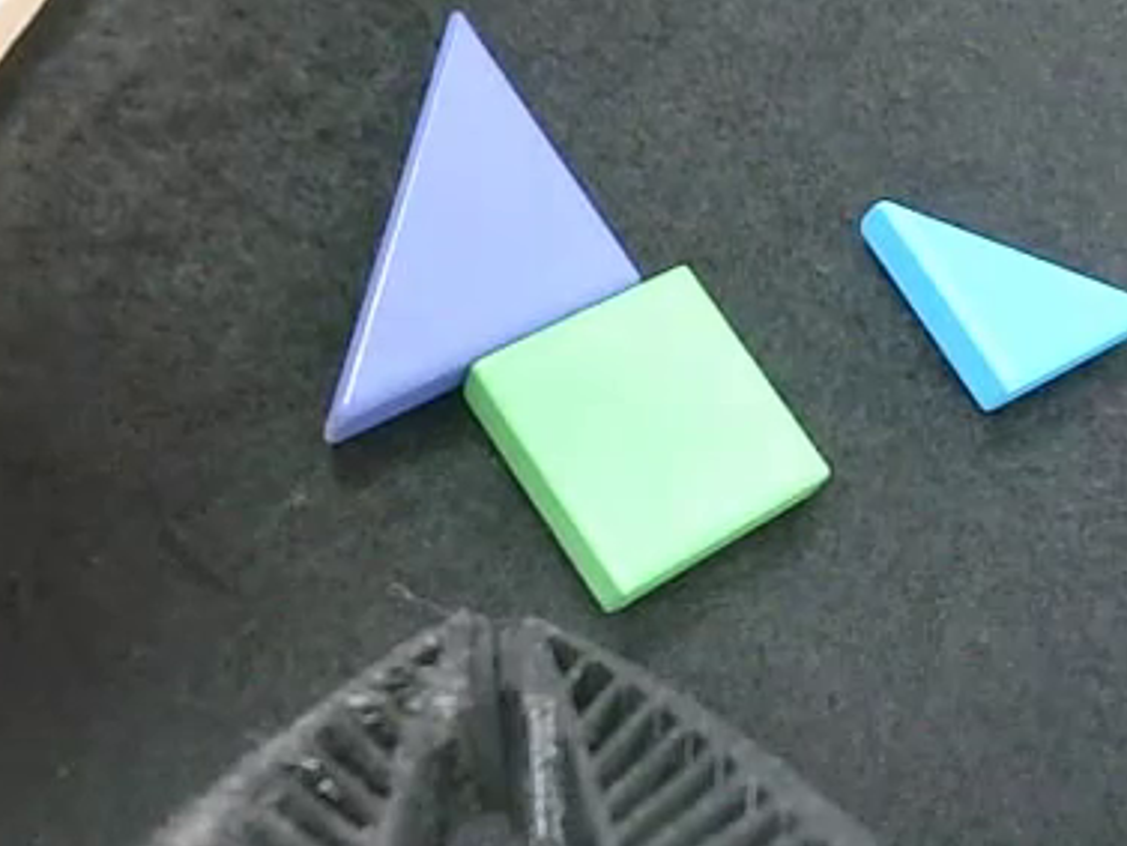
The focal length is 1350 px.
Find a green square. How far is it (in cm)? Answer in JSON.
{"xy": [641, 425], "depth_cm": 17.3}
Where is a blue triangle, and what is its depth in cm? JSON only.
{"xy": [1014, 318], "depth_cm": 19.8}
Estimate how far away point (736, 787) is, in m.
0.106
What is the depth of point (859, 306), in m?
0.200
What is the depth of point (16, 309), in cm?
16.6
